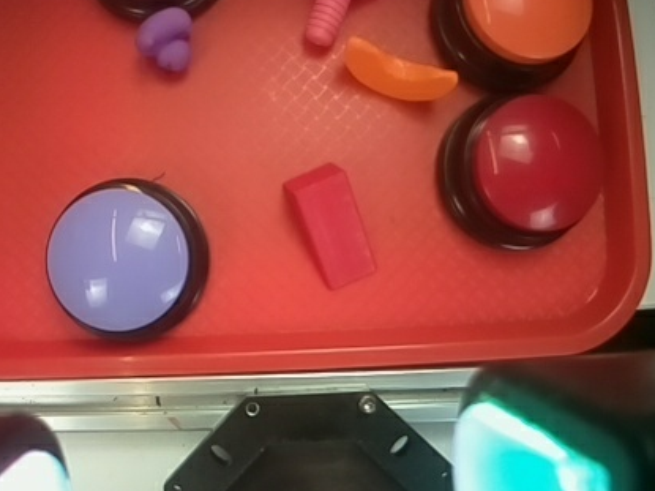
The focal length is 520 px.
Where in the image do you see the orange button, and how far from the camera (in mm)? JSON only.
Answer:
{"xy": [513, 8], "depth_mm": 271}

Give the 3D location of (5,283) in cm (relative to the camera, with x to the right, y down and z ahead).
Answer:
(-17.7, 2.0, 26.7)

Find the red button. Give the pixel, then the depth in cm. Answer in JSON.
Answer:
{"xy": [524, 166], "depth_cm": 27.1}

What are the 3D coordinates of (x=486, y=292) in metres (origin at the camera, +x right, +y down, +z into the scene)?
(0.089, 0.026, 0.301)

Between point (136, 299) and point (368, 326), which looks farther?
point (368, 326)

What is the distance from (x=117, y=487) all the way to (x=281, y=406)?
0.103 metres

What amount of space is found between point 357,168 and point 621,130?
0.486 ft

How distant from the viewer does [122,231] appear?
0.245m

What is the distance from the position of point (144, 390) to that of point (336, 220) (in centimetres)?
13.9

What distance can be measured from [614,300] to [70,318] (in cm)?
29.4

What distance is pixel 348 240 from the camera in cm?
28.3

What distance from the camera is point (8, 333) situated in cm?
26.5

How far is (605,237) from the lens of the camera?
1.016 ft

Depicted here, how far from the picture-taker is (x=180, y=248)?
0.823ft

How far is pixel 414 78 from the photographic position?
11.14 inches

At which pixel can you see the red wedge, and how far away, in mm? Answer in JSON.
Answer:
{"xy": [332, 223], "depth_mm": 278}

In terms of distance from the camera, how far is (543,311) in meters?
0.304

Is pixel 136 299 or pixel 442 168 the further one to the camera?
pixel 442 168

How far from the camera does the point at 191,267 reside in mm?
258
